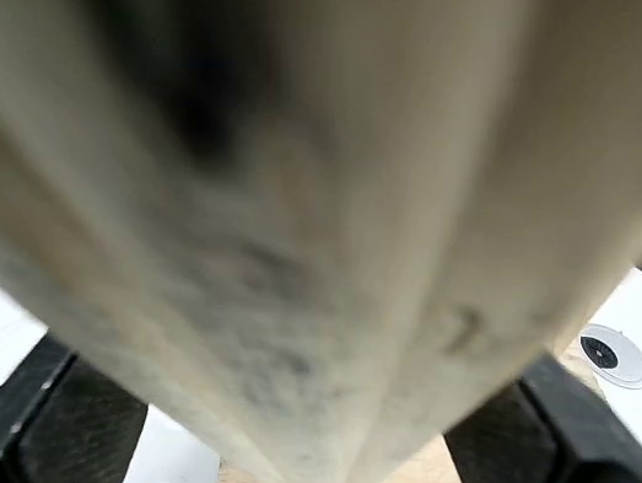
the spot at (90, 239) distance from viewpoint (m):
0.060
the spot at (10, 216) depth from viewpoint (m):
0.063
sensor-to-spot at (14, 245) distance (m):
0.065
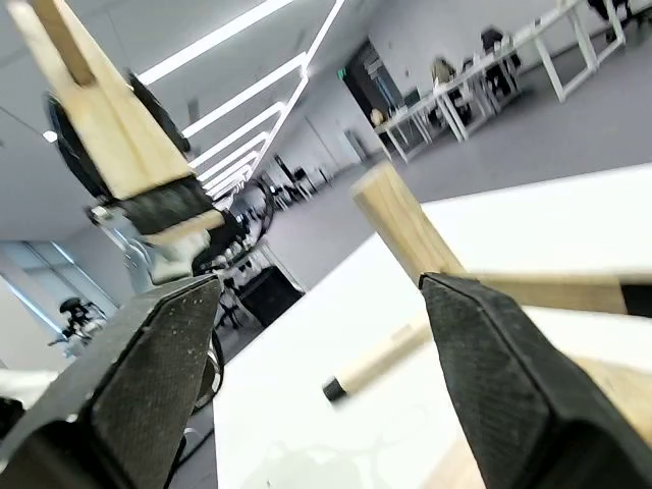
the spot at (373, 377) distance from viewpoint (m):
0.401
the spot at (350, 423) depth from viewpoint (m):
0.368
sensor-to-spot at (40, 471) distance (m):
0.051
